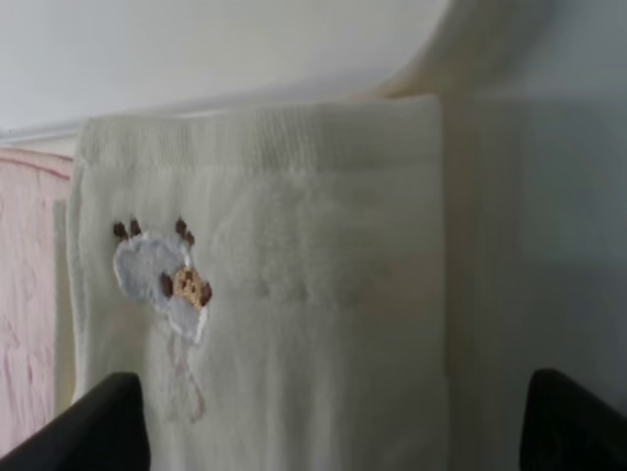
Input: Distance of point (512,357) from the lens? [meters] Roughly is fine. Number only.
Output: 0.14
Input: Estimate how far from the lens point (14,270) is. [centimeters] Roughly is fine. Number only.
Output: 37
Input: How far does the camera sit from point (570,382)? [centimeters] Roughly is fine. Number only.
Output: 11
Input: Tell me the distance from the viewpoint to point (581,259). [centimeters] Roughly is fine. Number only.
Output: 12
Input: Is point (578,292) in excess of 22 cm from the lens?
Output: no
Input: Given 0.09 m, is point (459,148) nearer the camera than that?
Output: no
